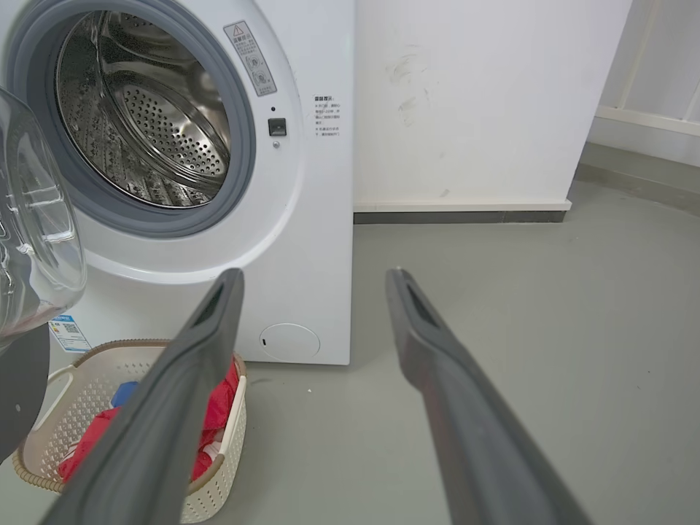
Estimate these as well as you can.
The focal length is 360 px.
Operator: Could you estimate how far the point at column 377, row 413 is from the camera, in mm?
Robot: 655mm
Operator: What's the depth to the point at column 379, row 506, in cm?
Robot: 53.6cm
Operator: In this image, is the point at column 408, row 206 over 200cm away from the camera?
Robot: No
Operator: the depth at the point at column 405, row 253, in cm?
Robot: 106.1cm
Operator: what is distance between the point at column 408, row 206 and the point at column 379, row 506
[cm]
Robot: 82.5cm
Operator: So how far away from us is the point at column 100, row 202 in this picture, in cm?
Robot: 52.3cm
